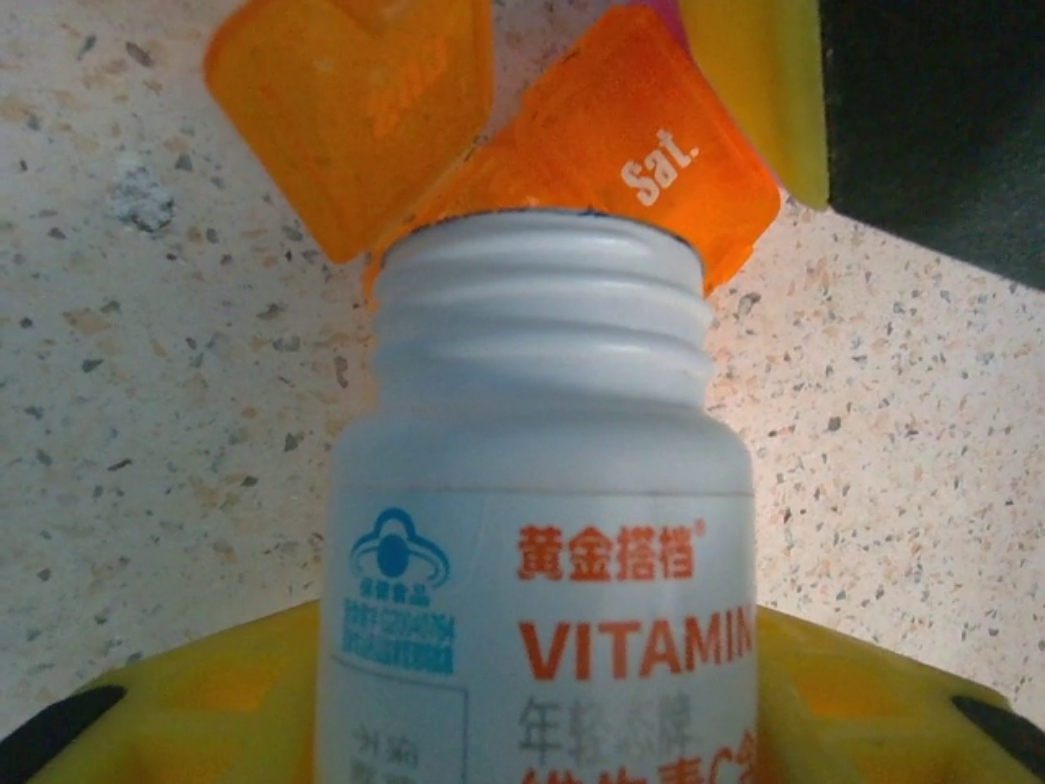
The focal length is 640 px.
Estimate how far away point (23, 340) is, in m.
0.087
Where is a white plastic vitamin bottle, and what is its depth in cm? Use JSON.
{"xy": [539, 588], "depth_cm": 5.0}
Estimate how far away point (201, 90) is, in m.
0.091
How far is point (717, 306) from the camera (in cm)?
12.6
